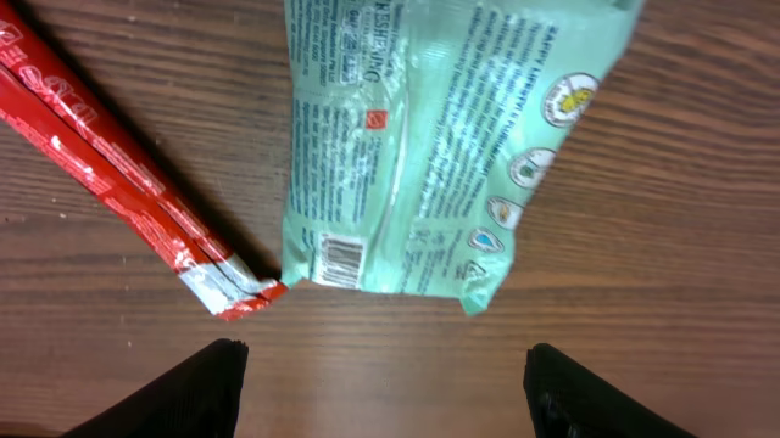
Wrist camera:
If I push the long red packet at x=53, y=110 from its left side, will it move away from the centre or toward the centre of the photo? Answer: Toward the centre.
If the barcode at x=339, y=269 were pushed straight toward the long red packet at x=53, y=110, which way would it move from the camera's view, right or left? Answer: Left.
